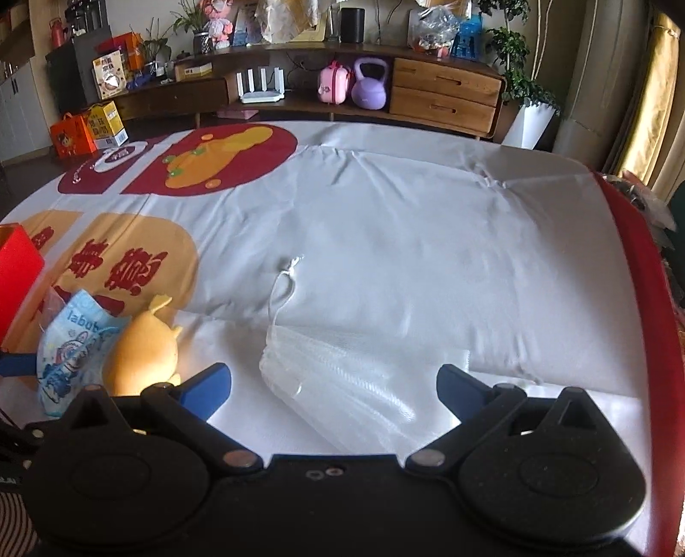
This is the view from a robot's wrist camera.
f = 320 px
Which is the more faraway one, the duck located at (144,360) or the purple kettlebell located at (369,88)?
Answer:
the purple kettlebell
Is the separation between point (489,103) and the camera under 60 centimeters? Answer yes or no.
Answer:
no
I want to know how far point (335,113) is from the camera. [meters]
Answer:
1.542 meters
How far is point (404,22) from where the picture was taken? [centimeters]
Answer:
120.8 centimeters
